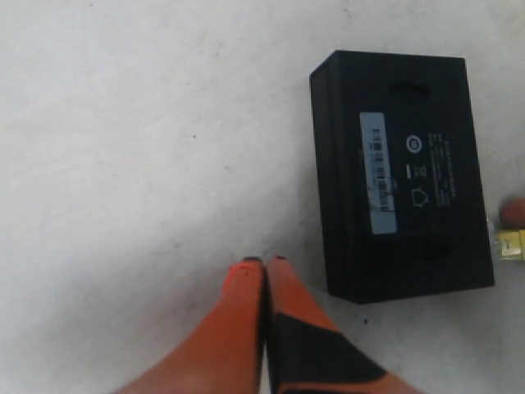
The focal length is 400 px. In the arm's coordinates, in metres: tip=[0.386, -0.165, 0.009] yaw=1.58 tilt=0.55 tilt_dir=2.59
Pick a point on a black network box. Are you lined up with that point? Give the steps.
Black network box: at (405, 234)
Spot straight below the gripper: (247, 276)
Gap right in the image: about 0.045 m
Gap up in the image: about 0.016 m
Image right, in the arm's axes = (cos(yaw), sin(yaw)) = (cos(1.58), sin(1.58)) = (-0.009, 1.000)
Image up, in the arm's axes = (-sin(yaw), cos(yaw)) = (-1.000, -0.009)
Move = gap right * image right + gap up * image up = 0.045 * (-0.009, 1.000) + 0.016 * (-1.000, -0.009) = (-0.016, 0.045) m
Goal = tip + move = (0.386, -0.165) + (-0.016, 0.045) = (0.370, -0.120) m
Distance to move = sqrt((-0.016)^2 + 0.045^2) = 0.048 m
Lined up (within 0.02 m)? 0.048 >= 0.02, so no
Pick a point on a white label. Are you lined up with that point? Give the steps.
White label: at (383, 221)
Spot straight below the gripper: (247, 276)
Gap right in the image: about 0.037 m
Gap up in the image: about 0.020 m
Image right, in the arm's axes = (cos(yaw), sin(yaw)) = (cos(1.58), sin(1.58)) = (-0.009, 1.000)
Image up, in the arm's axes = (-sin(yaw), cos(yaw)) = (-1.000, -0.009)
Move = gap right * image right + gap up * image up = 0.037 * (-0.009, 1.000) + 0.020 * (-1.000, -0.009) = (-0.020, 0.037) m
Goal = tip + move = (0.386, -0.165) + (-0.020, 0.037) = (0.366, -0.128) m
Distance to move = sqrt((-0.020)^2 + 0.037^2) = 0.042 m
Lined up (within 0.02 m)? 0.042 >= 0.02, so no
